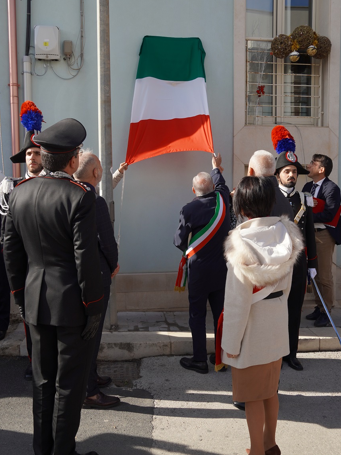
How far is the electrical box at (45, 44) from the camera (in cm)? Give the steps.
Edge pixels: (47, 25), (47, 60)
Real size ≈ 35.7 cm
Apparent size = 60 − 25 = 35 px
Focal length ≈ 450 px
Depth = focal length × real size ÷ apparent size = 450 × 35.7 ÷ 35 = 459.0 cm
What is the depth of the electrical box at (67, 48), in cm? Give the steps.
Edge pixels: (67, 40), (67, 57)
Real size ≈ 18.4 cm
Apparent size = 57 − 40 = 17 px
Depth = focal length × real size ÷ apparent size = 450 × 18.4 ÷ 17 = 487.1 cm
